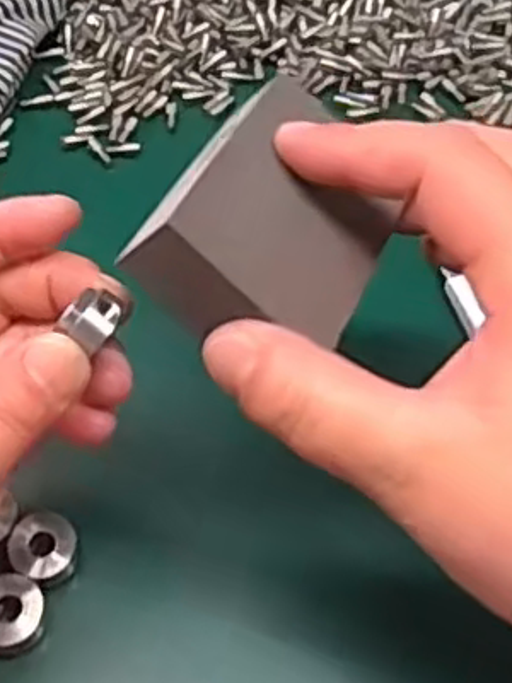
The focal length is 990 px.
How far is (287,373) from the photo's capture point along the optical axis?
0.219m

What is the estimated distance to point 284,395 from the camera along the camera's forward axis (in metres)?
0.218

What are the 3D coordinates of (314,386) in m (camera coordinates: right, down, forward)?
(0.012, 0.009, 0.217)

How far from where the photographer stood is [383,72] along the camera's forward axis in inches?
16.41

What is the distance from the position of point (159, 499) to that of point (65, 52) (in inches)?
8.27

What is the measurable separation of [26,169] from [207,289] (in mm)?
199

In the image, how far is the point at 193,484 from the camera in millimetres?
336

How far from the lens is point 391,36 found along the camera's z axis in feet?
1.384

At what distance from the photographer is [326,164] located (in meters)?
0.236

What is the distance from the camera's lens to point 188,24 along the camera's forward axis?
0.425 meters

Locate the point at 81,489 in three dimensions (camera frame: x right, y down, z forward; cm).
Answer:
(-5.7, 4.7, 32.9)

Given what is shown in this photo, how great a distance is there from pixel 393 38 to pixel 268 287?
0.232 m

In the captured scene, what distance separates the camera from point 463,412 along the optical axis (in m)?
0.218

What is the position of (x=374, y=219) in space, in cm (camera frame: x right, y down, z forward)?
(3.1, -3.2, 26.1)

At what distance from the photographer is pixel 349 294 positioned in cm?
24.2
